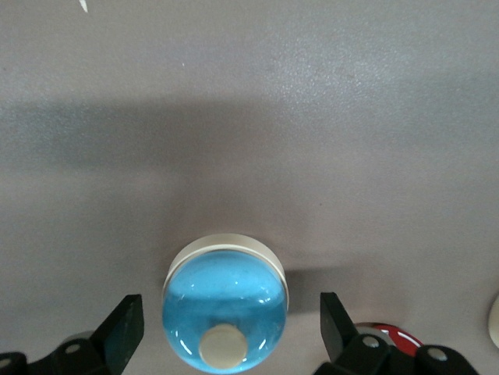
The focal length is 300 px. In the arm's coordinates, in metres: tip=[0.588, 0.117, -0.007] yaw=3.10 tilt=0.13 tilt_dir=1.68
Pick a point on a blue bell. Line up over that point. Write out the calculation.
Blue bell: at (224, 301)
Going straight down, the gripper lands at: (231, 298)
Error right in the picture ≈ -0.002 m
Error up in the picture ≈ 0.022 m
Picture right, in the arm's axes = (cos(yaw), sin(yaw)) = (cos(3.10), sin(3.10)) = (-0.999, 0.042)
Picture up, in the arm's axes = (-sin(yaw), cos(yaw)) = (-0.042, -0.999)
Move = error right * picture right + error up * picture up = -0.002 * (-0.999, 0.042) + 0.022 * (-0.042, -0.999) = (0.001, -0.022) m
Goal = tip + move = (0.588, 0.117) + (0.001, -0.022) = (0.589, 0.095) m
Length of the move = sqrt(0.001^2 + (-0.022)^2) = 0.022 m
Lined up before the move (within 0.02 m)? 0.022 >= 0.02, so no
